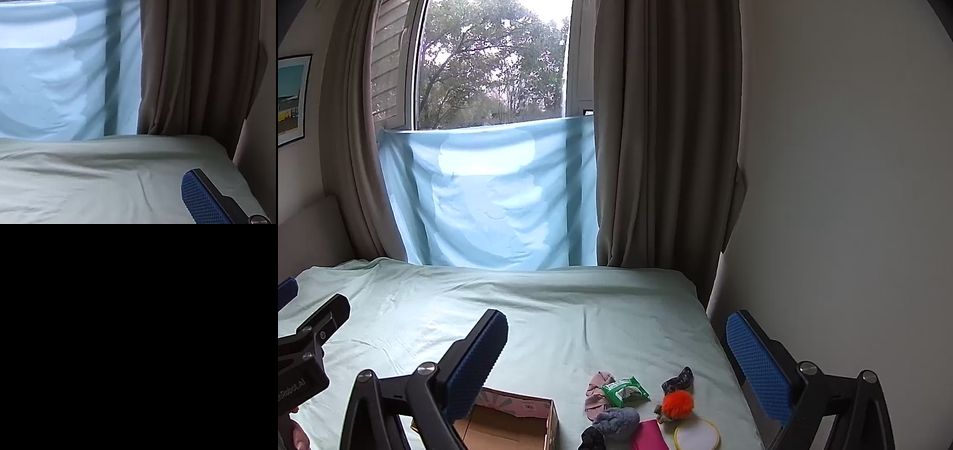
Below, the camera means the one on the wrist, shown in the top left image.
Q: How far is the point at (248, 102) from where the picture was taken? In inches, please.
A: 42.5 in
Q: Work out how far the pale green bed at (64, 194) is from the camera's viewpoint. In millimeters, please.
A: 762 mm
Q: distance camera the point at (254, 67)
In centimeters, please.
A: 101.0 cm
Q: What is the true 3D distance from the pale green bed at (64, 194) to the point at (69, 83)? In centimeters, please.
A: 59.5 cm
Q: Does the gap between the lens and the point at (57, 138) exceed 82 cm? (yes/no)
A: yes
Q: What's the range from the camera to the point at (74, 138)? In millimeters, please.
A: 1306 mm
